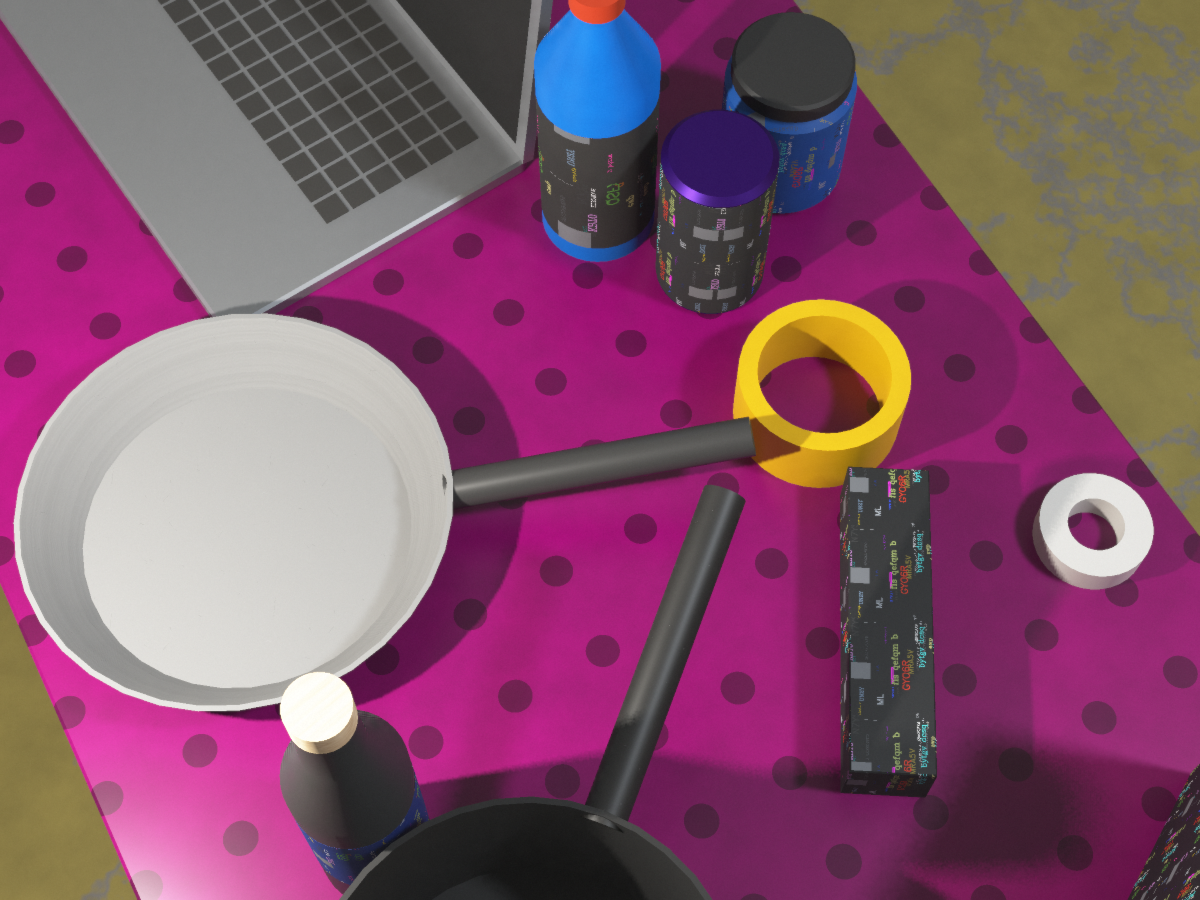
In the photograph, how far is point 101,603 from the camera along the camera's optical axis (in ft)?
3.361

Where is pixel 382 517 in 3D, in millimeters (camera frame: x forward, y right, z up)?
(1047, -124, -38)

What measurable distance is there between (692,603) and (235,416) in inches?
13.19

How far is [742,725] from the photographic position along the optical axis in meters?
0.996

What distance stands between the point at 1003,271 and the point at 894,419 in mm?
1100

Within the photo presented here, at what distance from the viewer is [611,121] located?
1.003m

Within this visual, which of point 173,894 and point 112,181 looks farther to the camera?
point 112,181

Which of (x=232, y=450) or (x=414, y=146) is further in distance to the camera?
(x=414, y=146)

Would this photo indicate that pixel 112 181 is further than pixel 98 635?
Yes

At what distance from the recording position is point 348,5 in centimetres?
120.2

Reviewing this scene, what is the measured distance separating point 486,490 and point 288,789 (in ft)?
0.777

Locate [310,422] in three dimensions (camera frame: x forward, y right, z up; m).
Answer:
(1.075, -0.169, 0.016)

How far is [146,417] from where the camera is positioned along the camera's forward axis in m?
1.071

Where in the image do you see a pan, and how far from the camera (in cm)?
(263, 507), 105.0 cm

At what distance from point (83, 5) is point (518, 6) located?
33.0 centimetres

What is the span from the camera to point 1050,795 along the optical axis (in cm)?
97.8

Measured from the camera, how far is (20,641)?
1875 mm

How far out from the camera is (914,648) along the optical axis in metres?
0.973
